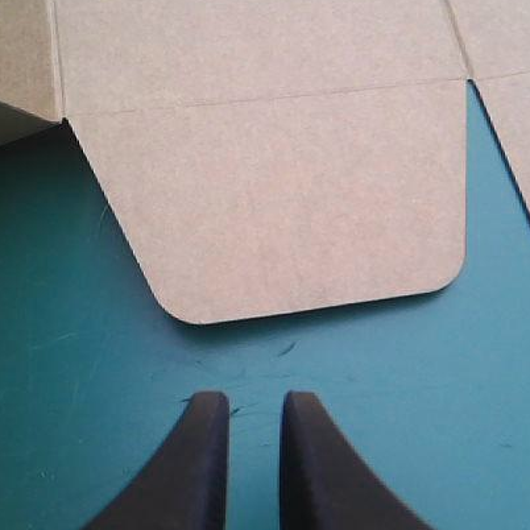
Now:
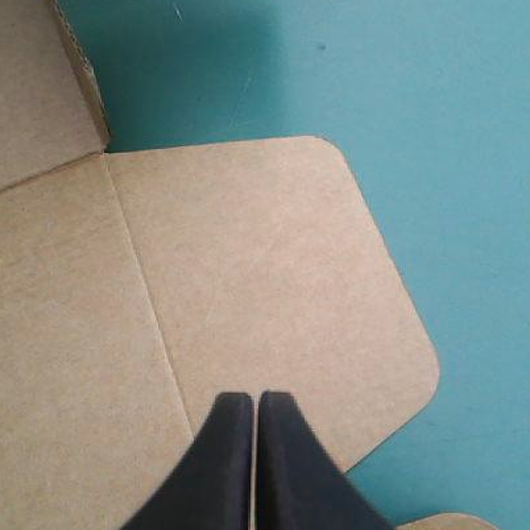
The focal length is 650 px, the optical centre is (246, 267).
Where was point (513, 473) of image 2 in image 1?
[418, 423]
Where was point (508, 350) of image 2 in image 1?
[419, 311]
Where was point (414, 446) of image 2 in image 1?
[329, 396]
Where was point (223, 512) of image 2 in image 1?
on the gripper
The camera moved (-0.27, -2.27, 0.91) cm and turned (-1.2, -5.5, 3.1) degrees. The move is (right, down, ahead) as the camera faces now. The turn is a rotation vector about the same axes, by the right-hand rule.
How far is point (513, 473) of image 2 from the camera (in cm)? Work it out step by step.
Match in image 1: (418, 423)
Lens distortion: small
With the camera's turn undone = (418, 423) rotated by (1.2, 5.5, -3.1) degrees = (494, 402)
Parallax in y = 402 − 473 = -71 px
Pixels from centre = 402 − 267 = 135 px
Depth = (focal length × move down − pixels from centre × move ahead) ÷ parallax = (650 × (-2.27) − 135 × 0.91) ÷ (-71) = (-1475.5 − 122.85) ÷ (-71) = -1598.35 ÷ (-71) = 22.5 cm
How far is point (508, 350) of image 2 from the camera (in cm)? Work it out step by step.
Match in image 1: (419, 311)
Lens distortion: small
With the camera's turn undone = (419, 311) rotated by (1.2, 5.5, -3.1) degrees = (489, 287)
Parallax in y = 287 − 350 = -63 px
Pixels from centre = 287 − 267 = 20 px
Depth = (focal length × move down − pixels from centre × move ahead) ÷ parallax = (650 × (-2.27) − 20 × 0.91) ÷ (-63) = (-1475.5 − 18.2) ÷ (-63) = -1493.7 ÷ (-63) = 23.7 cm
